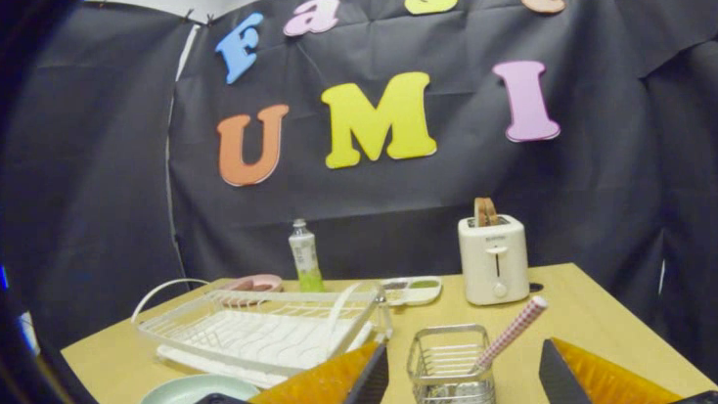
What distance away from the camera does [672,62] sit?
41.9cm

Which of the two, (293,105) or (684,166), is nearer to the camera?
(684,166)

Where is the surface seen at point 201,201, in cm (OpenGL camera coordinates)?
(-67.7, 1.7, -119.8)

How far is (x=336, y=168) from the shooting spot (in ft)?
3.345

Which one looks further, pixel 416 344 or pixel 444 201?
pixel 444 201

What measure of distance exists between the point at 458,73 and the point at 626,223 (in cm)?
74.0

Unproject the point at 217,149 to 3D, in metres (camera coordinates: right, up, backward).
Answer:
(-0.604, 0.246, -1.184)

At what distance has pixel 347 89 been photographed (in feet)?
3.337

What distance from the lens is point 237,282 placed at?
94.1cm

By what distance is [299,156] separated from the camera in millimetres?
1065

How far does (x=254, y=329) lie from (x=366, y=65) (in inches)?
36.96

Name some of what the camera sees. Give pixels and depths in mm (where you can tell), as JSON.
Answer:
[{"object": "spoon", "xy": [511, 335], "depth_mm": 182}, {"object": "small wire basket", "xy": [451, 379]}, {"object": "cream toaster", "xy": [493, 257], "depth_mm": 524}, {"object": "plate", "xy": [185, 396]}, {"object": "little bottle", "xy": [305, 256], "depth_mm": 756}, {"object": "flat white tray", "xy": [413, 290], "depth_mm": 679}]

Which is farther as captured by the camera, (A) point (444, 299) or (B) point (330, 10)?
(B) point (330, 10)

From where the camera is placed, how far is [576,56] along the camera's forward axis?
0.706 meters

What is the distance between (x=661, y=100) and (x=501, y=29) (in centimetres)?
57.1

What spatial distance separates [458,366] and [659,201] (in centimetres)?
81.4

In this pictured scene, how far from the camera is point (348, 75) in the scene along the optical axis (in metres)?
1.014

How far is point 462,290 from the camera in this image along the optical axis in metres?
0.660
